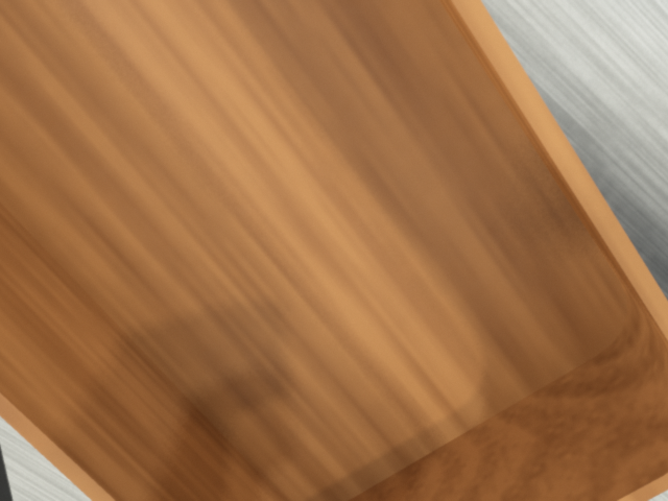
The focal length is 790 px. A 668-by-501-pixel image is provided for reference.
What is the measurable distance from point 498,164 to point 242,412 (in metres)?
0.095

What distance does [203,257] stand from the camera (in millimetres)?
198

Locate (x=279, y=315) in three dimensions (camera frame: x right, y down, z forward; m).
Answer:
(-0.014, 0.017, 0.204)

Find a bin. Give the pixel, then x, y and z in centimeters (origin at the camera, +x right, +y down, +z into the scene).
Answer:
[291, 258], at (-1.0, 0.2, 19.8)

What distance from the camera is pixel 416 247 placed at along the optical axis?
7.71 inches

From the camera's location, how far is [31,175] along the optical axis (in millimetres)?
190

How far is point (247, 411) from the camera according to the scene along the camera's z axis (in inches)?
8.49

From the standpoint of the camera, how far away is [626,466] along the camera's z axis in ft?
0.561

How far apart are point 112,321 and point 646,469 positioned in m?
0.132

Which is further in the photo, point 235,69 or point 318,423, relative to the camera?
point 318,423

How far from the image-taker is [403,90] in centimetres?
18.1

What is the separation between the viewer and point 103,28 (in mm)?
177

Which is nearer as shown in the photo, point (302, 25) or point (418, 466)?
point (302, 25)

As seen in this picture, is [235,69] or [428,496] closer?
[235,69]

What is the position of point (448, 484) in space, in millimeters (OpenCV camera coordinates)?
(30, 61, 205)

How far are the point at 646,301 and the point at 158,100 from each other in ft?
0.374

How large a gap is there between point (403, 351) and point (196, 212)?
64 mm

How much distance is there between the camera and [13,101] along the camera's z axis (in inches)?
7.22
